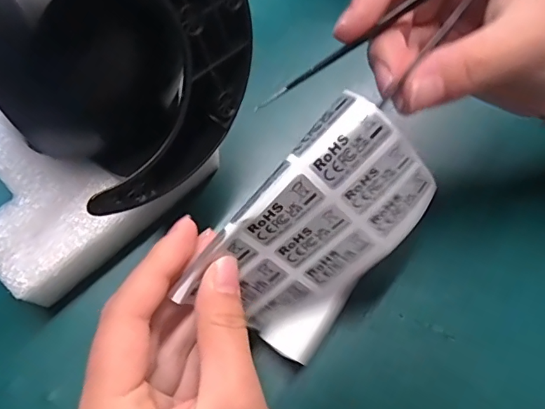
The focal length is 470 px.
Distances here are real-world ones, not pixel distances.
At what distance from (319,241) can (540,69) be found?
4.15 inches

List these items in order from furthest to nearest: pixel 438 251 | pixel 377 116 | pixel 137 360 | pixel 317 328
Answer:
pixel 438 251 > pixel 317 328 > pixel 377 116 > pixel 137 360

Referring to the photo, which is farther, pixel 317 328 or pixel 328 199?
pixel 317 328

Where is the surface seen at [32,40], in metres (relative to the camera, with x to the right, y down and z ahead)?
(-0.096, -0.066, 0.188)

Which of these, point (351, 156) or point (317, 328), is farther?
point (317, 328)

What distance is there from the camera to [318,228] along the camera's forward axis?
0.19 metres

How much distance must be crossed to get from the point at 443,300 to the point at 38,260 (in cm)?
21.5

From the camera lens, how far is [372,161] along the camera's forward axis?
179mm

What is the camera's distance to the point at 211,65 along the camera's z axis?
0.20m

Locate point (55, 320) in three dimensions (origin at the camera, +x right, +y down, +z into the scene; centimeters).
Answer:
(-11.5, 6.1, 24.8)

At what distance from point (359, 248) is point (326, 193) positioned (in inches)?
1.36

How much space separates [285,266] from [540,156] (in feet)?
0.65

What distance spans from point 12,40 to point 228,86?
3.45 inches

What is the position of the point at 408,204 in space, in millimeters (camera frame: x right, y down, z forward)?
(57, 0, 197)

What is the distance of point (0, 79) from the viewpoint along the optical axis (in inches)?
7.39

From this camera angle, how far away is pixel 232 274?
0.603 feet

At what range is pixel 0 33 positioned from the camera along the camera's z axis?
0.18 meters

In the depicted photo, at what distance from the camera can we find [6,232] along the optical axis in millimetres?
226

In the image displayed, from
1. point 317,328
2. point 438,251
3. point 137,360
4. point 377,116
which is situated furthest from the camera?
point 438,251

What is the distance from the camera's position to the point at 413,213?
202mm

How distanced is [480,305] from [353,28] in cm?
17.8

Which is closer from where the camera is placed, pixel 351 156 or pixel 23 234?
pixel 351 156

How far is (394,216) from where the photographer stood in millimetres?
197
